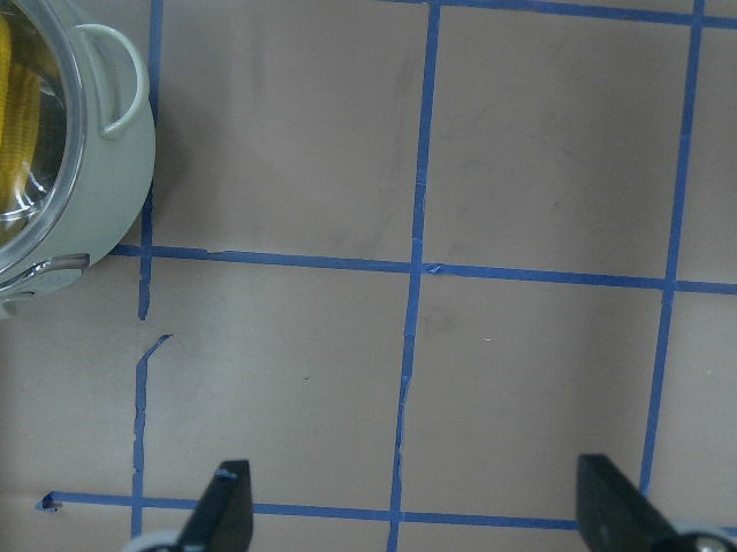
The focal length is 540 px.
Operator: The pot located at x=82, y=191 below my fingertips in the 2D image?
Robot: no
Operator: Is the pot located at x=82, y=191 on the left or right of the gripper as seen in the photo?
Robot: left
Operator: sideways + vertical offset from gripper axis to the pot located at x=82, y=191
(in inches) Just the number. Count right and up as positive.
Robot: [-8.1, 3.7]
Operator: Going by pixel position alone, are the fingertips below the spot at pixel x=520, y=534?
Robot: no
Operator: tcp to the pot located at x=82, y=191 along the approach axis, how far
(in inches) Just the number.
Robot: 8.1
